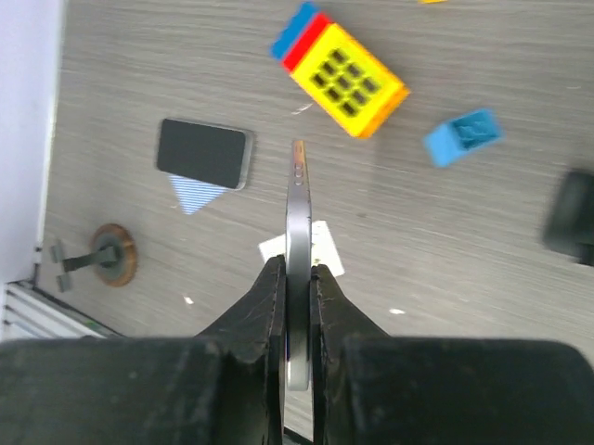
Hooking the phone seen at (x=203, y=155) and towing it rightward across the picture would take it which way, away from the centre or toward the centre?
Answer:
Toward the centre
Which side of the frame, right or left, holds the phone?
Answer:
Left
